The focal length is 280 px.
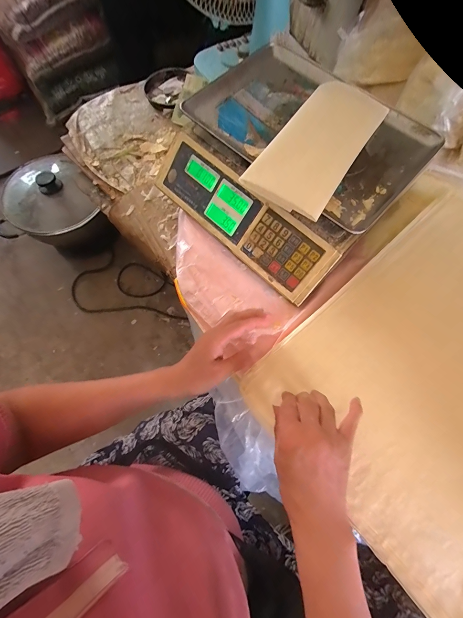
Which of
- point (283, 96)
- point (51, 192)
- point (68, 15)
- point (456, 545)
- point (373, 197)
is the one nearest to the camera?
point (456, 545)

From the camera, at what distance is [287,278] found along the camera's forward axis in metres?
0.422

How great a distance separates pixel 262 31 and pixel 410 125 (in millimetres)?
375

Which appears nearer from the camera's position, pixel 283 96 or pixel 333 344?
pixel 333 344

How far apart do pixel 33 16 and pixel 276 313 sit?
55.24 inches

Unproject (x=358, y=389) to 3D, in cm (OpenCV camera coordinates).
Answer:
(16.4, 10.5, 36.4)

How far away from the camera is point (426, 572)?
290 mm

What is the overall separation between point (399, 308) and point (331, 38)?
74.4 centimetres

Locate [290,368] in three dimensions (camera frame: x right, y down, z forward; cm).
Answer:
(8.1, 8.2, 38.4)

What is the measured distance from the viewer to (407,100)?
52.6cm

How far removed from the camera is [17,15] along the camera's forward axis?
949 mm

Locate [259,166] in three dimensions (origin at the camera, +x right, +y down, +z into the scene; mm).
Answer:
(38, -189, 372)

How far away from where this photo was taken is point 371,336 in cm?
38.9

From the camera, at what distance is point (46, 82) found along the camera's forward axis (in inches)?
44.47

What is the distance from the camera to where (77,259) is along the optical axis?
1046 mm

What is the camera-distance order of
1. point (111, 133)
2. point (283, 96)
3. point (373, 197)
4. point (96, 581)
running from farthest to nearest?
point (111, 133) → point (283, 96) → point (373, 197) → point (96, 581)

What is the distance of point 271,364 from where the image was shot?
1.266 feet

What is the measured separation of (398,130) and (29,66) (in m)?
1.370

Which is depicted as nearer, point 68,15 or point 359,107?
point 359,107

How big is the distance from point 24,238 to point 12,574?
46.26 inches

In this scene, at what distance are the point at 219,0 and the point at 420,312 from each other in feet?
2.433

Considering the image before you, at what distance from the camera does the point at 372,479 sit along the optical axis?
326 millimetres
